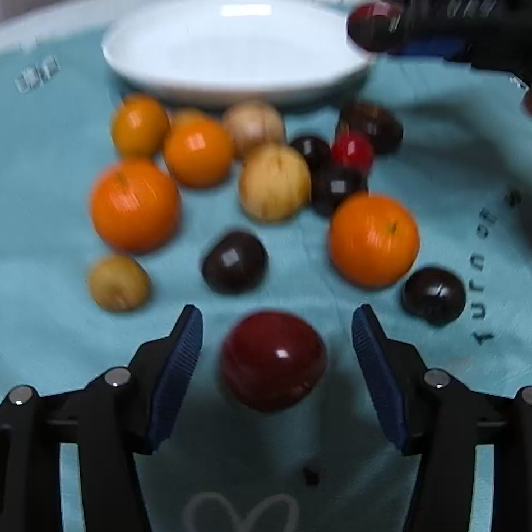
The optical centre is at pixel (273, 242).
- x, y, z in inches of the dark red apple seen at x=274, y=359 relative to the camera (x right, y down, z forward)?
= (0.0, 1.7, 4.2)
